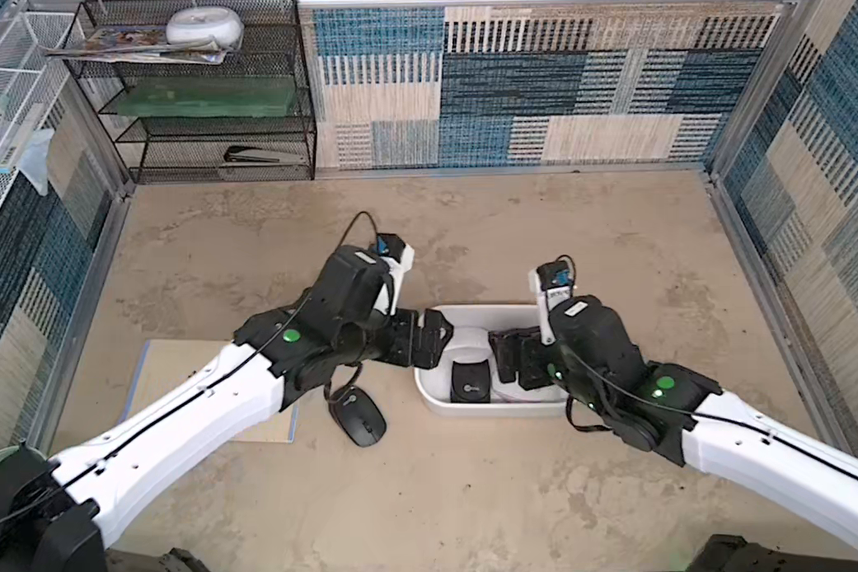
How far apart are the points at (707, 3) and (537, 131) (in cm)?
35.0
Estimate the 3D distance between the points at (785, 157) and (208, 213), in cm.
102.4
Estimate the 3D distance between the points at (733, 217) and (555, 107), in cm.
41.4
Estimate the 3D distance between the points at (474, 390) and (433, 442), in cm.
9.4
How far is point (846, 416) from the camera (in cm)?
93.3
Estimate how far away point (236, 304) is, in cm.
104.6
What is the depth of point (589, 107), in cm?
117.0
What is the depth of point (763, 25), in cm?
103.5
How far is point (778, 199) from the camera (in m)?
1.087
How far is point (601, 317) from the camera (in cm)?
60.6
